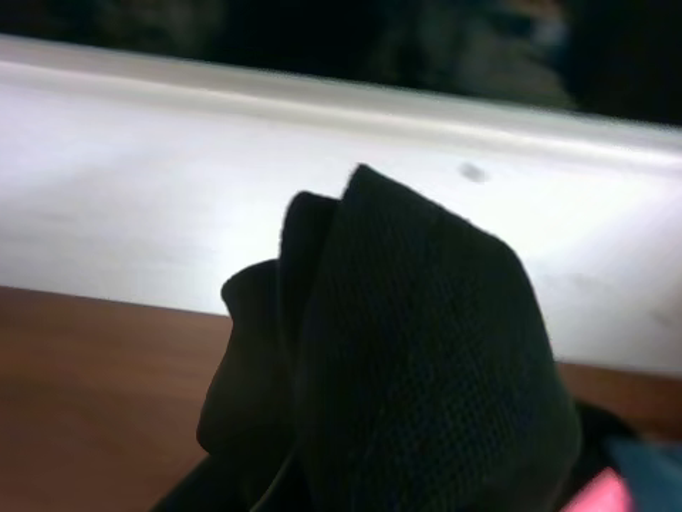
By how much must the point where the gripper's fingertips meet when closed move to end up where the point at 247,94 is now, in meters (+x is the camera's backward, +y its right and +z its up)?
(-0.392, -0.099, 0.205)

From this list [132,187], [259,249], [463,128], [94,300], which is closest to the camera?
[463,128]

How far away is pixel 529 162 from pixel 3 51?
58.1 cm

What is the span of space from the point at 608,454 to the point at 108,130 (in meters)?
0.717

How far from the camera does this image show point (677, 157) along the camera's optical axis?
1.604 feet

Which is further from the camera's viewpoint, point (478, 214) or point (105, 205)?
point (105, 205)

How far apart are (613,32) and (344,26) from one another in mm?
281

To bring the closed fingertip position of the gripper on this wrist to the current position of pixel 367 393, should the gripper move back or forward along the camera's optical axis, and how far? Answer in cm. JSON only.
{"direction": "back", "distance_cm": 3.0}

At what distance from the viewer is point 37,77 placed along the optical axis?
0.488 metres

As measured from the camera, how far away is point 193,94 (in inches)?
19.13

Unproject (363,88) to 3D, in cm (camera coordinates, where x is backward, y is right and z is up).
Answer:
(-49.9, 2.4, 18.1)

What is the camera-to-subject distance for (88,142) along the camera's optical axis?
53.7cm

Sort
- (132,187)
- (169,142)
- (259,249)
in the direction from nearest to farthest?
(169,142)
(132,187)
(259,249)

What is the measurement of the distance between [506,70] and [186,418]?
59.0cm

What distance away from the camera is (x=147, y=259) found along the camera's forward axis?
2.206 feet

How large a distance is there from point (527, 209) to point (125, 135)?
478mm

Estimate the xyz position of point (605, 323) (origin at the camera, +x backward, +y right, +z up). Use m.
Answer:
(-0.684, 0.397, -0.101)

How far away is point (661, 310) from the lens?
656 millimetres

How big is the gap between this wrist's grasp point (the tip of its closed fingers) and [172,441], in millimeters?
591

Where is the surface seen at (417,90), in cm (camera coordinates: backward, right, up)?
(-52.0, 8.6, 18.7)

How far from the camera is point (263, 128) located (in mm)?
505

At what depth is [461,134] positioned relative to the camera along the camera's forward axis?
491 mm

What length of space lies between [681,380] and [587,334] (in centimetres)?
20.9

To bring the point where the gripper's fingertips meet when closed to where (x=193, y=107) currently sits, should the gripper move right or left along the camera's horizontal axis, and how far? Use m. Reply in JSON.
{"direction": "left", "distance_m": 0.158}

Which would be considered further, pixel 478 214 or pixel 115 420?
pixel 115 420

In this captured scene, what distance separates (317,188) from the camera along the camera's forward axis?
55.5cm

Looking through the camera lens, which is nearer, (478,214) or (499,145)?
(499,145)
